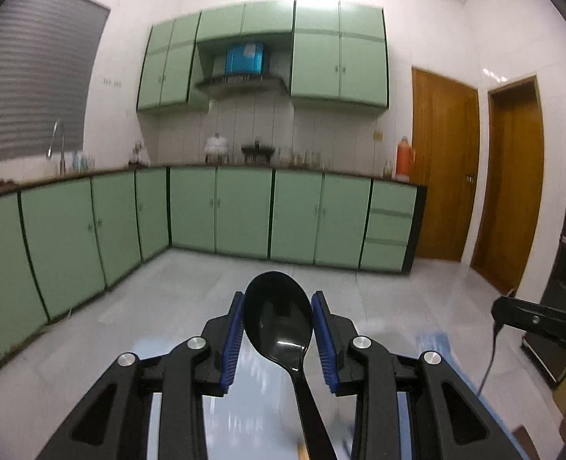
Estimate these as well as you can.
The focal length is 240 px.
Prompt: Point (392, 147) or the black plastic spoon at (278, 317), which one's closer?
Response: The black plastic spoon at (278, 317).

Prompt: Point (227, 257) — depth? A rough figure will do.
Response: ~2.0m.

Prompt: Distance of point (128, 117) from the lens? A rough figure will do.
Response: ~1.8m.

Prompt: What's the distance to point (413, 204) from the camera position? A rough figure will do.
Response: ~1.6m.

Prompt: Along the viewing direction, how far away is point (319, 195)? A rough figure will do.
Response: ~1.7m.

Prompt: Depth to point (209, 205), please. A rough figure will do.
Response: ~1.9m.

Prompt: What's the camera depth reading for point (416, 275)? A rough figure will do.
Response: ~1.9m.

